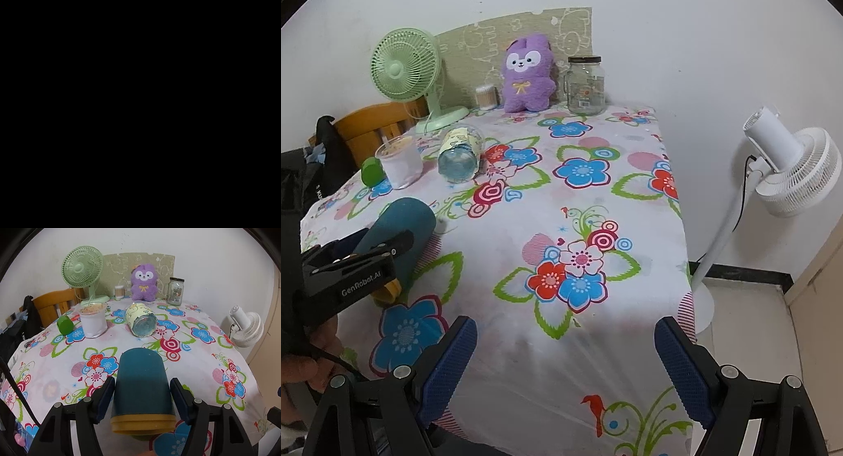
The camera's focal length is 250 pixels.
Prompt: Estimate the distance that separates the surface at [667, 126] and the surface at [408, 228]. Report lengths in cm. Roughly is fine.
Response: 68 cm

Prompt: From the viewpoint of this shot, is the surface at [667, 126] under 40 cm away?
Response: No

Prompt: Which has more distance from the camera: the surface at [496, 417] or the surface at [397, 261]?
Response: The surface at [397, 261]

Prompt: Distance from camera: which is greater, the surface at [377, 138] or the surface at [438, 366]?
Response: The surface at [377, 138]

Prompt: distance camera the surface at [408, 228]
Report lengths in cm. Roughly is fine.
Response: 22 cm

Prompt: What's the z-distance of the surface at [668, 397] from the camera? Report lengths in cm. Roughly is fine.
Response: 13 cm

